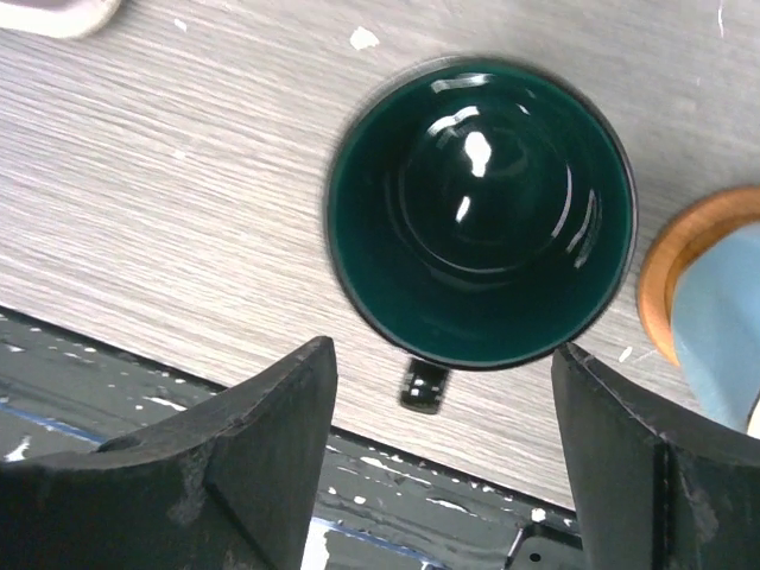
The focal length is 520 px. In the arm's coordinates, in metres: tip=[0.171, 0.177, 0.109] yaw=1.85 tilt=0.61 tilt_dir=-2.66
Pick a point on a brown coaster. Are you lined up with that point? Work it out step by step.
Brown coaster: pixel (747, 204)
Going straight down, the gripper lands at: (447, 343)
Gap right in the image ≈ 0.114 m
Gap up in the image ≈ 0.035 m
Image right, in the arm's axes = (cos(yaw), sin(yaw)) = (cos(1.85), sin(1.85)) = (-0.276, 0.961)
Image up, in the arm's axes = (-sin(yaw), cos(yaw)) = (-0.961, -0.276)
Move = gap right × image right + gap up × image up = 0.114 × (-0.276, 0.961) + 0.035 × (-0.961, -0.276) = (-0.065, 0.100) m
Target = tip + move = (0.171, 0.177) + (-0.065, 0.100) = (0.106, 0.277) m
Length of the move = √((-0.065)² + 0.100²) = 0.119 m
Lined up (within 0.02 m)? 0.119 ≥ 0.02, so no
